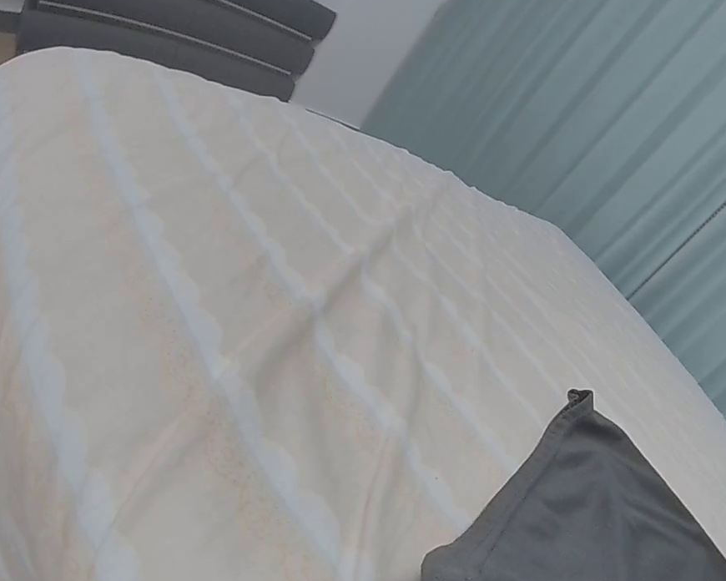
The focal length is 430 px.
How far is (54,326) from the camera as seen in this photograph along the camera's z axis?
17.7cm

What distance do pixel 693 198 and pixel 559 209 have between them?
534mm

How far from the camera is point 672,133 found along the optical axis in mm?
1391

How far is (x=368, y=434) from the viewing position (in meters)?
0.215

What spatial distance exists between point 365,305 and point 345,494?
152 millimetres

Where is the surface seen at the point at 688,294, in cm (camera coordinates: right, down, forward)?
(117.4, -4.6, 132.8)

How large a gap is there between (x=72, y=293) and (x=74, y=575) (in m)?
0.125

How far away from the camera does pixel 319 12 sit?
5.953 ft

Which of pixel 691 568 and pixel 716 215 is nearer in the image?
pixel 691 568

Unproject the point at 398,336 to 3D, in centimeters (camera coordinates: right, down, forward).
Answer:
(2.4, 3.2, 30.2)

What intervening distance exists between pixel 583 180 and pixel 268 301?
5.668 ft

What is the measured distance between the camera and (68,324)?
0.589ft

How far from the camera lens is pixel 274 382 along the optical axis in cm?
20.9

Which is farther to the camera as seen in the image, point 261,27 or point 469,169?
point 469,169

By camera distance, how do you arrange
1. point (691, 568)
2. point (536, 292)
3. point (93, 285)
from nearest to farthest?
1. point (93, 285)
2. point (691, 568)
3. point (536, 292)

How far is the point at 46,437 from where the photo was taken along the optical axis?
0.486ft

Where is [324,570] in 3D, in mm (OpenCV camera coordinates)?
(-19, 106, 145)

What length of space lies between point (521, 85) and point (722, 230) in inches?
41.47

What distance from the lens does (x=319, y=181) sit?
0.440m

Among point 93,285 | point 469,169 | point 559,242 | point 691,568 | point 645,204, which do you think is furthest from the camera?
point 469,169

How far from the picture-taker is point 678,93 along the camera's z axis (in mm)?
1371

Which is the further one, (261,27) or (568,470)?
(261,27)

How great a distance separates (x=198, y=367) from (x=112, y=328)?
0.044m
